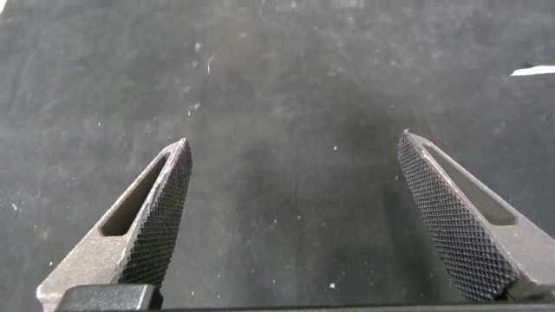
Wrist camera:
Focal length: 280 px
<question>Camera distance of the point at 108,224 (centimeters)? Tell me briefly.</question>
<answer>7.8 cm, roughly.</answer>
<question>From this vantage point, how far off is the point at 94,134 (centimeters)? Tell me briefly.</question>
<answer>Maybe 22.1 cm.</answer>
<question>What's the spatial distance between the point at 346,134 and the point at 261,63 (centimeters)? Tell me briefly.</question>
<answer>About 9.6 cm apart.</answer>
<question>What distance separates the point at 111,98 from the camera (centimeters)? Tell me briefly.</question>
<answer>Estimated at 23.4 cm.</answer>
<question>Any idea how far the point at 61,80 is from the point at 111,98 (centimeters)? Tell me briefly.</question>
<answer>Just about 5.6 cm.</answer>
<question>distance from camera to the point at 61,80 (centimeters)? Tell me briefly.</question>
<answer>Close to 24.5 cm.</answer>
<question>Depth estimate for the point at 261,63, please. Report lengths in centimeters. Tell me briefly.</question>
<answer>Somewhere near 24.1 cm.</answer>
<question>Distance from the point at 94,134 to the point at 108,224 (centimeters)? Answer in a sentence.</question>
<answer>I get 17.6 cm.</answer>
